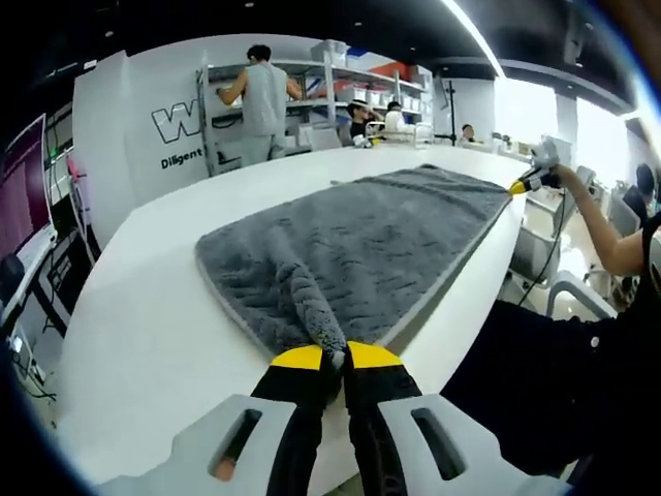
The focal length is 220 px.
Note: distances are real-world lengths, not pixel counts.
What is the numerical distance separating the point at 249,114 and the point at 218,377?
1.970 meters

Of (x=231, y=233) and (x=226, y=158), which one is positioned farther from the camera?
(x=226, y=158)

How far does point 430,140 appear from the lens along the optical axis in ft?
4.336

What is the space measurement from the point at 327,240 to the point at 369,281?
0.299 ft

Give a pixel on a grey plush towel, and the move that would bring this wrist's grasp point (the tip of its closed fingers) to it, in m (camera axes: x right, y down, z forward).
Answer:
[351,243], offset (0.021, -0.057, 0.116)

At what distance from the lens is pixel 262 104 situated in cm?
149.3

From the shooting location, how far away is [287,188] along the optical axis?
53.2 cm

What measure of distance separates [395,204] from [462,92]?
652.3 centimetres

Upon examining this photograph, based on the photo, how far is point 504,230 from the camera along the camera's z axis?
27.4 centimetres

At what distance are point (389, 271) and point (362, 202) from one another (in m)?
0.196

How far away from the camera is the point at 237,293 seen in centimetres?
18.6

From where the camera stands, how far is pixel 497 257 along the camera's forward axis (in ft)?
0.721

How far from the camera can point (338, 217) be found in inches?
12.12

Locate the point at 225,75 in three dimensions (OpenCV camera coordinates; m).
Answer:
(-1.284, -2.035, 1.729)

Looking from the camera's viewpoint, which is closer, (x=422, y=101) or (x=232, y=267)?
(x=232, y=267)

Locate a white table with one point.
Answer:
(146,310)

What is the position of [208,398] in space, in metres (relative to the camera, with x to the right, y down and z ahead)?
(-0.089, 0.105, 0.108)

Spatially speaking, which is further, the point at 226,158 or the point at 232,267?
the point at 226,158

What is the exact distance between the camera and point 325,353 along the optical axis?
102 mm
